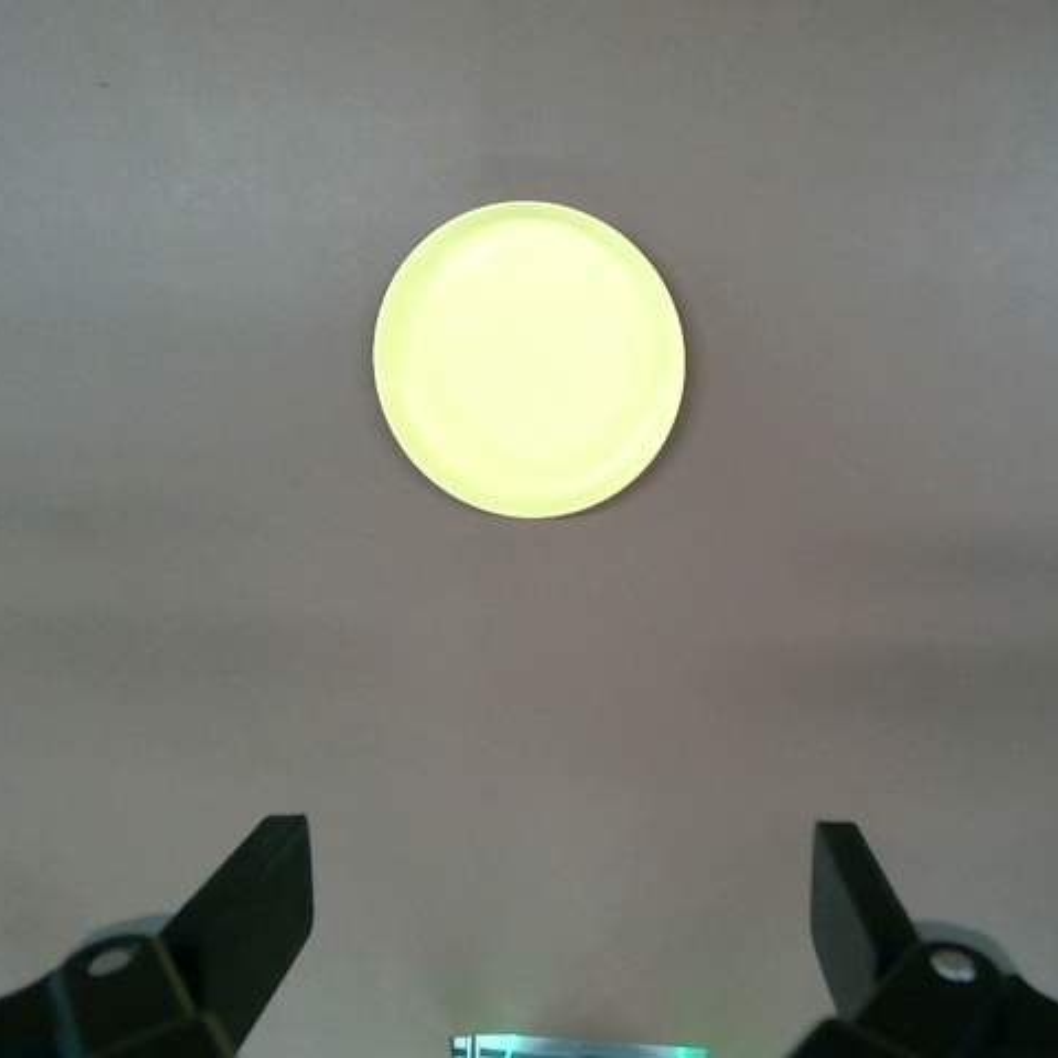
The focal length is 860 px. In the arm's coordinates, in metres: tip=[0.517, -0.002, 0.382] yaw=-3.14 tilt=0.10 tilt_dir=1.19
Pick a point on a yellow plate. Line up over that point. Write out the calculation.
Yellow plate: at (530, 347)
Going straight down, the gripper lands at: (627, 499)
Offset right in the image ≈ -0.058 m
Offset up in the image ≈ 0.093 m
Image right, in the arm's axes = (cos(yaw), sin(yaw)) = (cos(-3.14), sin(-3.14)) = (-1.000, -0.002)
Image up, in the arm's axes = (-sin(yaw), cos(yaw)) = (0.002, -1.000)
Move = offset right · image right + offset up · image up = -0.058 · (-1.000, -0.002) + 0.093 · (0.002, -1.000) = (0.058, -0.093) m
Goal = tip + move = (0.517, -0.002) + (0.058, -0.093) = (0.575, -0.095) m
Distance to move = √(0.058² + (-0.093)²) = 0.110 m
Lined up before moving (within 0.02 m)? 0.110 ≥ 0.02, so no
